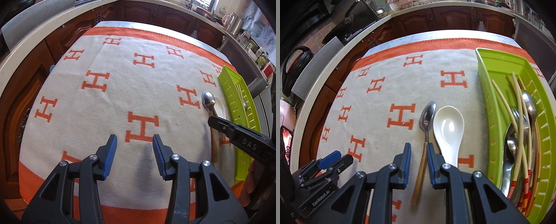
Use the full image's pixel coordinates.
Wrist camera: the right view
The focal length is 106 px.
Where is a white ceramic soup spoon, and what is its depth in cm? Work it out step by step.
Pixel: (448, 131)
Opposite edges: (433, 133), (462, 138)
Apparent size = √((462 - 433)² + (138 - 133)²) = 29 px
Actual size ≈ 3.7 cm
Depth = focal length · actual size / apparent size = 106 · 3.7 / 29 = 13.5 cm
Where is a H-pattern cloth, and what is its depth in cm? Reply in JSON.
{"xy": [383, 89], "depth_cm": 21.2}
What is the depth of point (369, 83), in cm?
24.2
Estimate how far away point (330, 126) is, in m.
0.232
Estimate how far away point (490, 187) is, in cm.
5.0
